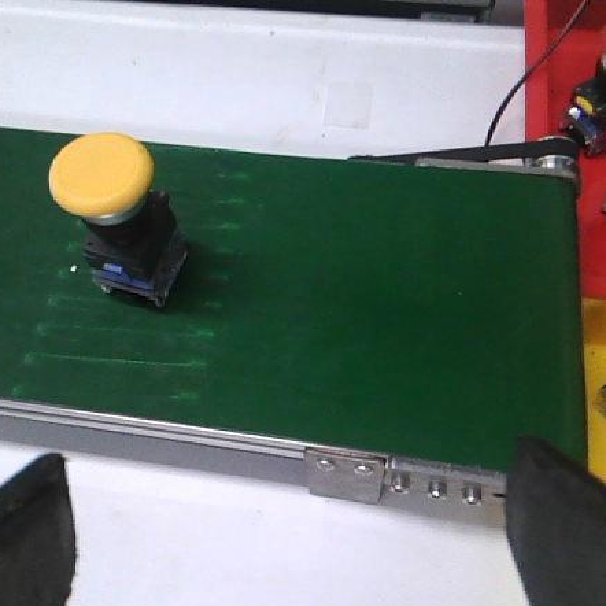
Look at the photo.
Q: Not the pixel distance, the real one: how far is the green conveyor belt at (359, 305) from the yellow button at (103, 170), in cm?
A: About 12.2 cm
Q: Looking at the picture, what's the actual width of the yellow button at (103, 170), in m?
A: About 0.037 m
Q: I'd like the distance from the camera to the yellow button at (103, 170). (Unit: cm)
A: About 24.6 cm
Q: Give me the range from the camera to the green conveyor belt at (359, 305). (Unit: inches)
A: About 11.8 in
